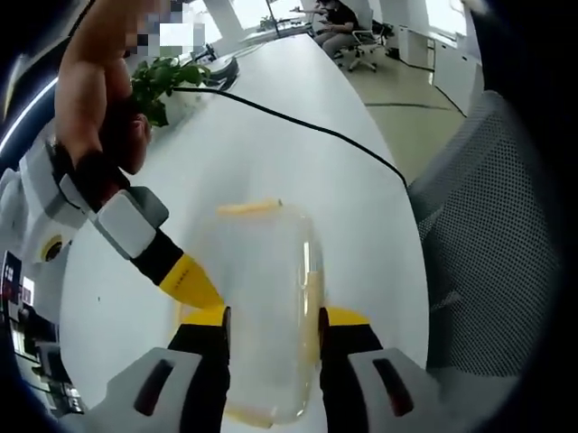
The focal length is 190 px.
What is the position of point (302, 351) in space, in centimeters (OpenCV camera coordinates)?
(2.0, 13.2, 15.6)

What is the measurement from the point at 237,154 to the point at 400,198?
269 mm

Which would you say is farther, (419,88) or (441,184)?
(419,88)

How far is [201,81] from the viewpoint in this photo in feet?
1.488

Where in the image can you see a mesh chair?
(479, 234)

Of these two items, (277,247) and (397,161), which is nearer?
(277,247)

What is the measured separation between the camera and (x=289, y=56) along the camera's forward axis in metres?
0.603

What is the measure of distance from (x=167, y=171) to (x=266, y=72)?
0.482 m

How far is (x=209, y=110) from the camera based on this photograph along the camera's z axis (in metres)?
0.475

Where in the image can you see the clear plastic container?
(263,262)

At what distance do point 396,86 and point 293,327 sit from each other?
9.307 ft

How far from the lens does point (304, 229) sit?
22.0 centimetres

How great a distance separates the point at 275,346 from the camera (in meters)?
0.164

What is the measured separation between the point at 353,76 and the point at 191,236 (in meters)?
2.921

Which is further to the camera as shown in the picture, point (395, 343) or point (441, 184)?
point (441, 184)

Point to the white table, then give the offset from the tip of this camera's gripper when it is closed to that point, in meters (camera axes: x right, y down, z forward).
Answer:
[271, 126], offset (-0.019, -0.226, 0.212)

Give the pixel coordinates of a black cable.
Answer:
[298,122]

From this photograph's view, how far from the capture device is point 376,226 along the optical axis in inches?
7.75

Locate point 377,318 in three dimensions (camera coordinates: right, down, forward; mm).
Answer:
(93, 98, 151)

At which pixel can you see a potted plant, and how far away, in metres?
[163, 81], 0.365 metres

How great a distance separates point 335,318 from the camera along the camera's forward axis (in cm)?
8.9

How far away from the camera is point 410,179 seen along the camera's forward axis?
1152 mm
